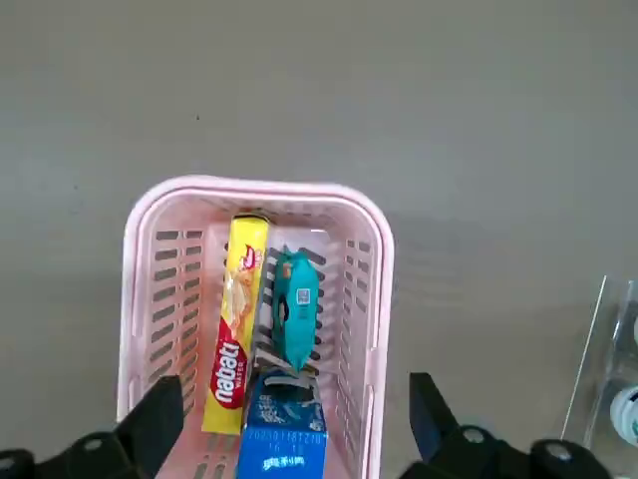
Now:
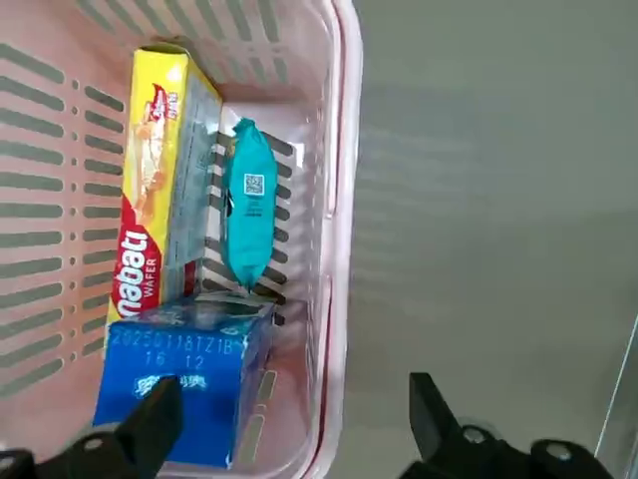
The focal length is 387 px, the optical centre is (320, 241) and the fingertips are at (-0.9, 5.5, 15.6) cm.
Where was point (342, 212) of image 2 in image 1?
[381, 347]
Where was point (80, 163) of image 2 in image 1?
[182, 287]
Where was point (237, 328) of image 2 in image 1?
[318, 423]
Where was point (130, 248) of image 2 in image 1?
[226, 355]
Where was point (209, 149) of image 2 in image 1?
[266, 263]
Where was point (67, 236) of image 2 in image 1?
[175, 341]
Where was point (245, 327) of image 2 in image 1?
[320, 420]
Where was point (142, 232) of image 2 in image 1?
[235, 344]
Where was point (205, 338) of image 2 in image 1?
[303, 434]
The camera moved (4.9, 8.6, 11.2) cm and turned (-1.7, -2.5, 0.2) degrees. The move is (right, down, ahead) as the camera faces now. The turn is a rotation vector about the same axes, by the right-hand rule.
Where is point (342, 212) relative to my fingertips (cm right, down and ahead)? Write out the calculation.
Same point in image 1: (381, 347)
Lens distortion: small
Without the rotation = (381, 347) rotated by (1.7, 2.5, -0.2) degrees = (398, 335)
Shift in y = 335 - 212 = 123 px
Pixels from centre = 335 - 241 = 94 px
Depth = (focal length * move down - pixels from centre * move ahead) / shift = (387 * 8.6 - 94 * 11.2) / 123 = (3328.2 - 1052.8) / 123 = 2275.4 / 123 = 18.5 cm
Right of the camera = (x - centre x) * depth / focal length = (342 - 320) * 18.5 / 387 = 1.1 cm
Down from the camera = (y - centre y) * depth / focal length = (212 - 241) * 18.5 / 387 = -1.4 cm
Offset = (right, down, depth) - fingertips = (1.1, -1.4, 18.5) - (-0.9, 5.5, 15.6) = (2.0, -6.9, 2.9) cm
Between the fingers? no
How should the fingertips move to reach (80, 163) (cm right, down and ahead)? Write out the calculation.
Same point in image 1: (182, 287)
Lens distortion: small
Without the rotation = (182, 287) rotated by (1.7, 2.5, -0.2) degrees = (201, 275)
Shift in x = 201 - 80 = 121 px
Pixels from centre = 201 - 320 = -119 px
Depth = (focal length * move right - pixels from centre * move ahead) / shift = (387 * 4.9 - (-119) * 11.2) / 121 = (1896.3 - (-1332.8)) / 121 = 3229.1 / 121 = 26.7 cm
Right of the camera ~ -16.8 cm
Down from the camera ~ -5.4 cm
Offset = (right, down, depth) - fingertips = (-16.8, -5.4, 26.7) - (-0.9, 5.5, 15.6) = (-15.9, -10.9, 11.1) cm
Between the fingers? no
